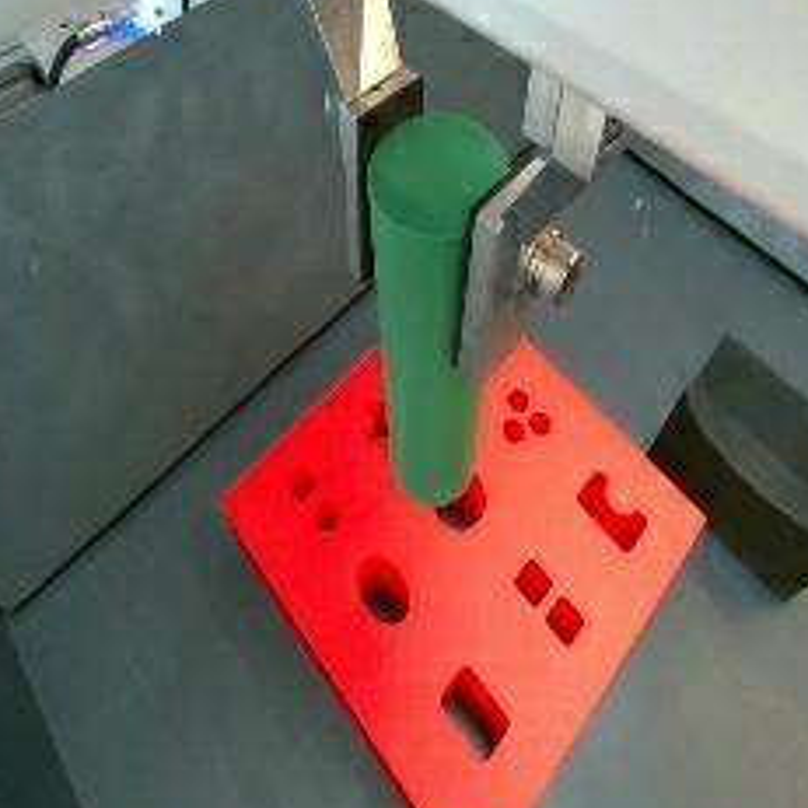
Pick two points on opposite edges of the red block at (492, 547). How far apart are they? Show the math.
True size ≈ 22.9 cm
Edge pixels: (341, 699), (613, 427)
Size in the image = √((613 - 341)² + (699 - 427)²) = 385 px
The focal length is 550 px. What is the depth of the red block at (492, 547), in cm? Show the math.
Distance = focal length × true size / size in the image = 550 × 22.9 / 385 = 32.7 cm
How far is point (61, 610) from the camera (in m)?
0.379
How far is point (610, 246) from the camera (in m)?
0.530
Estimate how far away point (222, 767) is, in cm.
33.9
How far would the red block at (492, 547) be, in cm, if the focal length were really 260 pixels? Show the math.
Distance = focal length × true size / size in the image = 260 × 22.9 / 385 = 15.5 cm
